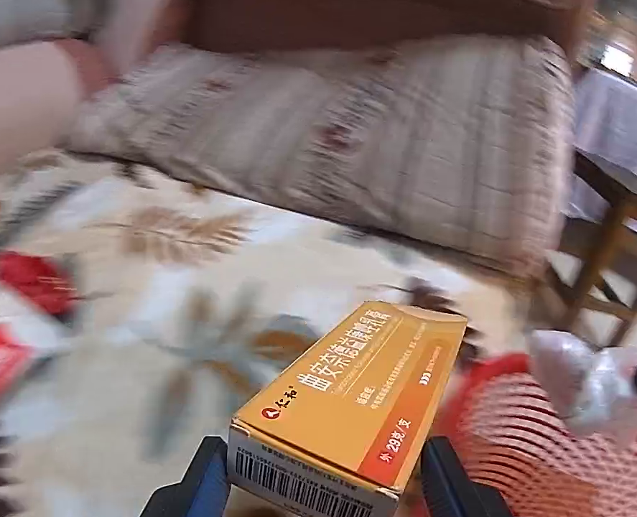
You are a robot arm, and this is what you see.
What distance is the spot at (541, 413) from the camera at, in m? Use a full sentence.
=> In this image, the depth of the spot at (541, 413) is roughly 0.308 meters.
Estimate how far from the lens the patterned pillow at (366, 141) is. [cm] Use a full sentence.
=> The camera sees the patterned pillow at (366, 141) at a depth of 50.8 centimeters.
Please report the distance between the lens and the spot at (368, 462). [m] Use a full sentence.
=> The spot at (368, 462) is at a depth of 0.090 meters.
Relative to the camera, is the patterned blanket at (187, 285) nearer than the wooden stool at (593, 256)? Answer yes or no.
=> Yes
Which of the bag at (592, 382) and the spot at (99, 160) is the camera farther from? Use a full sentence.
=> Looking at the bag at (592, 382) and the spot at (99, 160), the one further back is the spot at (99, 160).
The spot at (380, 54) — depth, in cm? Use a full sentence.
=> The spot at (380, 54) appears at a camera distance of 63.1 centimeters.
